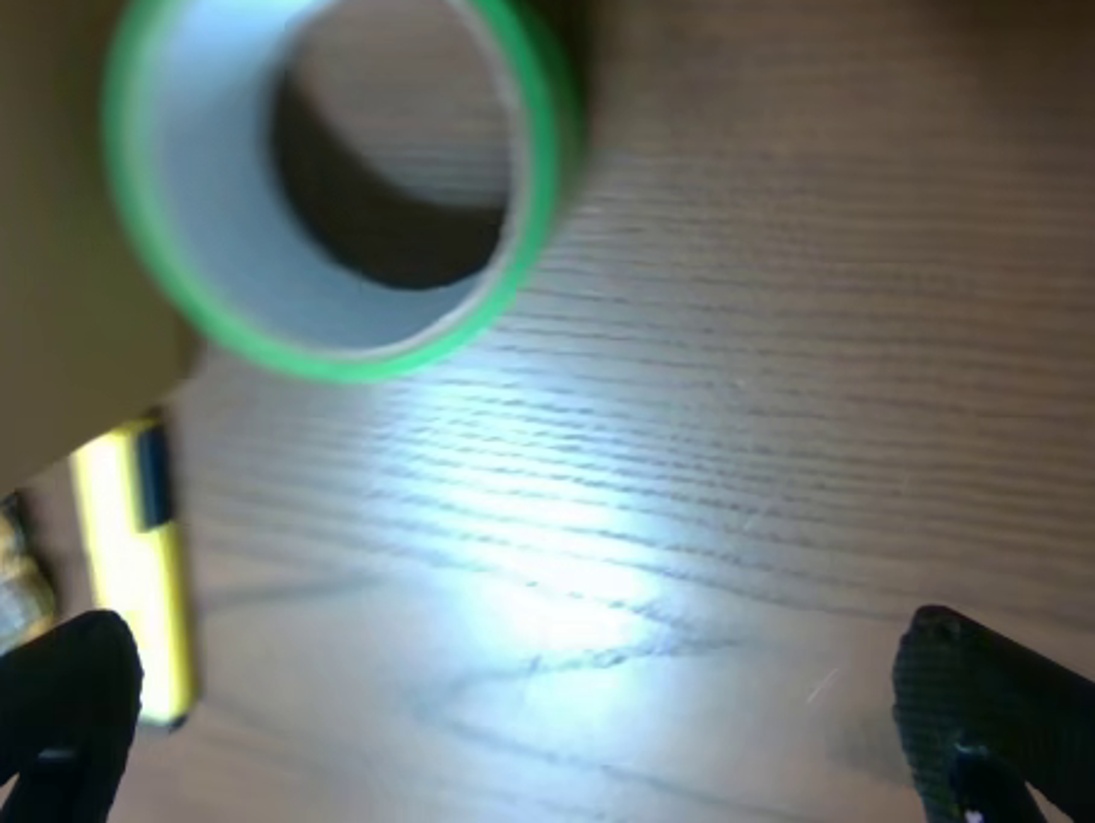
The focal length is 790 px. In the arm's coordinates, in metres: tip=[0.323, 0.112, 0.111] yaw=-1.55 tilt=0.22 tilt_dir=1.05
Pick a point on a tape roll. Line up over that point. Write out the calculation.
Tape roll: pixel (283, 305)
Spot straight below the gripper: (597, 376)
Gap right in the picture ≈ -0.070 m
Gap up in the picture ≈ 0.023 m
Picture right, in the arm's axes = (cos(yaw), sin(yaw)) = (cos(-1.55), sin(-1.55)) = (0.021, -1.000)
Picture up, in the arm's axes = (-sin(yaw), cos(yaw)) = (1.000, 0.021)
Move = gap right × picture right + gap up × picture up = -0.070 × (0.021, -1.000) + 0.023 × (1.000, 0.021) = (0.022, 0.070) m
Target = tip + move = (0.323, 0.112) + (0.022, 0.070) = (0.345, 0.182) m
Length of the move = √(0.022² + 0.070²) = 0.073 m
Lined up before moving (within 0.02 m)? 0.073 ≥ 0.02, so no
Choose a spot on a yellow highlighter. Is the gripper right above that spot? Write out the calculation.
Yellow highlighter: pixel (121, 476)
Spot straight below the gripper: (597, 376)
Gap right in the picture ≈ -0.140 m
Gap up in the picture ≈ -0.037 m
Picture right, in the arm's axes = (cos(yaw), sin(yaw)) = (cos(-1.55), sin(-1.55)) = (0.021, -1.000)
Picture up, in the arm's axes = (-sin(yaw), cos(yaw)) = (1.000, 0.021)
Move = gap right × picture right + gap up × picture up = -0.140 × (0.021, -1.000) + (-0.037) × (1.000, 0.021) = (-0.040, 0.139) m
Target = tip + move = (0.323, 0.112) + (-0.040, 0.139) = (0.283, 0.251) m
Length of the move = √((-0.040)² + 0.139²) = 0.145 m
Lined up (within 0.02 m)? 0.145 ≥ 0.02, so no
